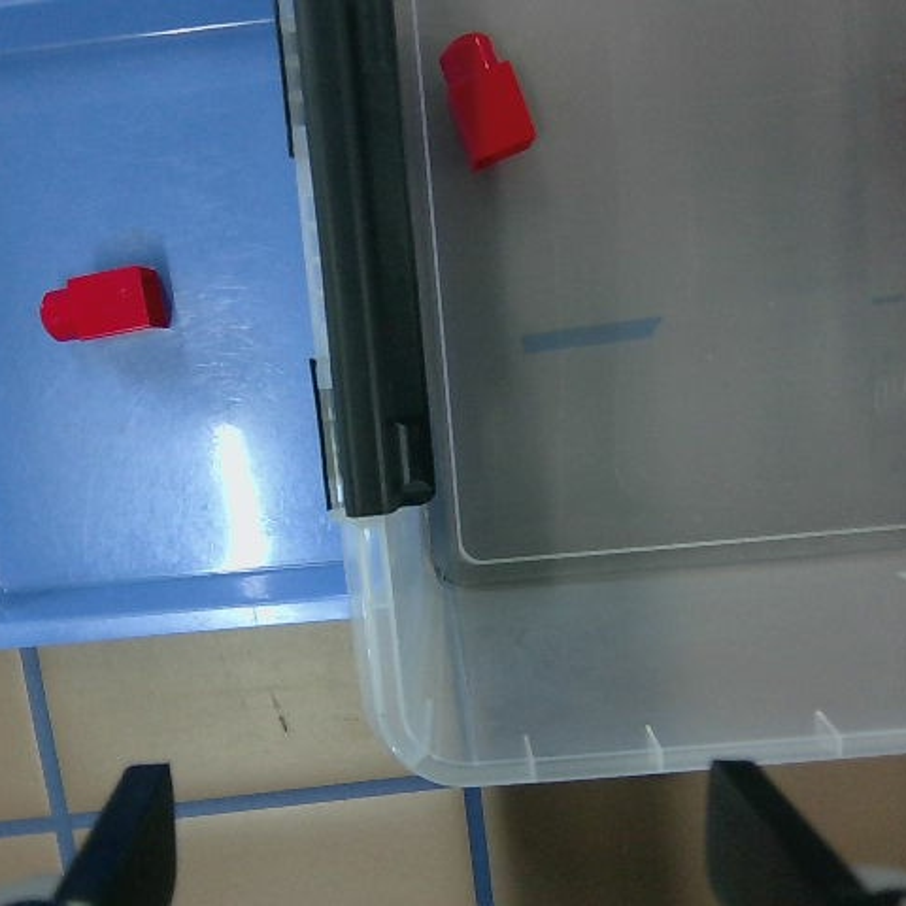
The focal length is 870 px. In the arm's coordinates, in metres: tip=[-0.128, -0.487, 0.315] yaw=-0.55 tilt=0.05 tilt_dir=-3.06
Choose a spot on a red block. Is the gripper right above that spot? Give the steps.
Red block: at (106, 302)
Going straight down, the gripper lands at: (425, 484)
Offset right in the picture ≈ -0.161 m
Offset up in the picture ≈ 0.097 m
Picture right, in the arm's axes = (cos(yaw), sin(yaw)) = (cos(-0.55), sin(-0.55)) = (0.853, -0.523)
Picture up, in the arm's axes = (-sin(yaw), cos(yaw)) = (0.523, 0.853)
Move = offset right * picture right + offset up * picture up = -0.161 * (0.853, -0.523) + 0.097 * (0.523, 0.853) = (-0.087, 0.167) m
Goal = tip + move = (-0.128, -0.487) + (-0.087, 0.167) = (-0.215, -0.320) m
Distance to move = sqrt((-0.087)^2 + 0.167^2) = 0.188 m
Lined up (within 0.02 m)? 0.188 >= 0.02, so no
